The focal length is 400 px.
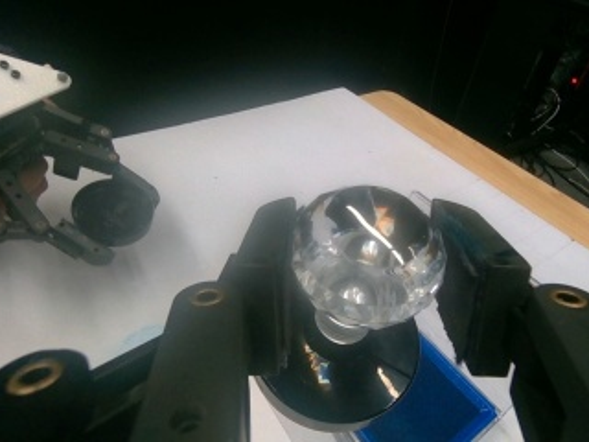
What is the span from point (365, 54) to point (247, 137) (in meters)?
0.995

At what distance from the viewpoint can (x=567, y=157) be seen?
5.724 feet

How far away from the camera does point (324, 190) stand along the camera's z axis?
430 millimetres

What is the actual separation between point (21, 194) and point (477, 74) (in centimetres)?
135.8

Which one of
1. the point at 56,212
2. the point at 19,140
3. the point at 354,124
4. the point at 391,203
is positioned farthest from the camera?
the point at 354,124

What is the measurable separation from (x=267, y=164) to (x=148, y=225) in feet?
0.543

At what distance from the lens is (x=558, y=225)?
420 millimetres

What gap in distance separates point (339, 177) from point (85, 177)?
0.271m

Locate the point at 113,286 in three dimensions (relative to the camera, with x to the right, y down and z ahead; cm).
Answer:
(-14.3, 5.2, 33.1)

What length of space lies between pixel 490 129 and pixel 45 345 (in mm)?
1566

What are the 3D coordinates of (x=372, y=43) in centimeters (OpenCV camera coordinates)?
(26.5, -60.0, 132.7)

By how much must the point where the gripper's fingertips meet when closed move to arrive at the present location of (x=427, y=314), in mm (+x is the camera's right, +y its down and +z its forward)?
(89, 67, 204)

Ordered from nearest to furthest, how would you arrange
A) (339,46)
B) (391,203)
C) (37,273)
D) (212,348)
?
(212,348)
(391,203)
(37,273)
(339,46)

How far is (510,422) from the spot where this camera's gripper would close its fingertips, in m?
0.224

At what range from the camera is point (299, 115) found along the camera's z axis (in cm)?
55.4

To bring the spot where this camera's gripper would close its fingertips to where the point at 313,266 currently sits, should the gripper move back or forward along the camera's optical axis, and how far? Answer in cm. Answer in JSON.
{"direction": "back", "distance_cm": 2.7}

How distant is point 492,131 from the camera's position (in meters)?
1.491

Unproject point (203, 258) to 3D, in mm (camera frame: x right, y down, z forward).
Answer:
(-78, 33, 353)

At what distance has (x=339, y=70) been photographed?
129.0 centimetres

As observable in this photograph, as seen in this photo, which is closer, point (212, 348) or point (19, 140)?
point (212, 348)

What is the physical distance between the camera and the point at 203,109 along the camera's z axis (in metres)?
0.859

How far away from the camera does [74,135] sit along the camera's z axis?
320 mm

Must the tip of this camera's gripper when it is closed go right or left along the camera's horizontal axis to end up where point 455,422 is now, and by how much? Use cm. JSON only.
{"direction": "right", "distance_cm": 8.0}

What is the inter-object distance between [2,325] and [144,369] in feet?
0.987

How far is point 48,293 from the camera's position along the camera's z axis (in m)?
0.324

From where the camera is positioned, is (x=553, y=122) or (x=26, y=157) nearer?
(x=26, y=157)

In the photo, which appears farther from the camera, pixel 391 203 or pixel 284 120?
pixel 284 120
